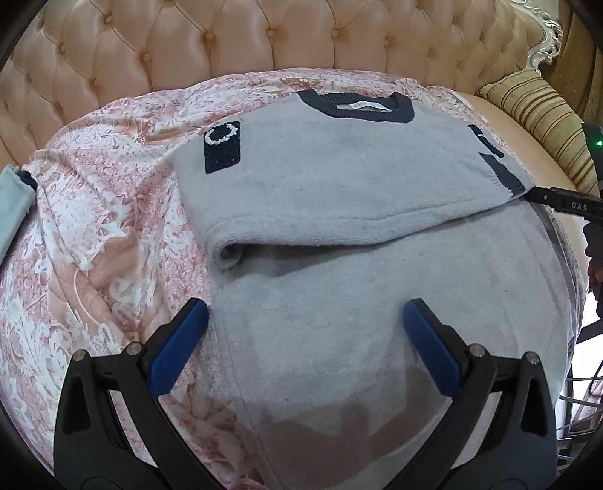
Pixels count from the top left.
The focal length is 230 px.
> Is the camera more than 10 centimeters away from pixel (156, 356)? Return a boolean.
False
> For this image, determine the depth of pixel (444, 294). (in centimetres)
Looking through the camera, pixel (444, 294) is about 11.9 centimeters away.
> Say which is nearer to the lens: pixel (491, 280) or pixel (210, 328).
For pixel (491, 280) versus pixel (210, 328), closer to the camera is pixel (210, 328).
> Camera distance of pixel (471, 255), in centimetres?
The camera sees pixel (471, 255) at a depth of 13.4 centimeters.
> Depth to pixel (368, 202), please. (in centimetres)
The distance from the camera to pixel (368, 202) is 13.6 centimeters.
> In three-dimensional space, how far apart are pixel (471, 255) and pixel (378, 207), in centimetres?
Between pixel (471, 255) and pixel (378, 207), the distance is 7.9 centimeters.
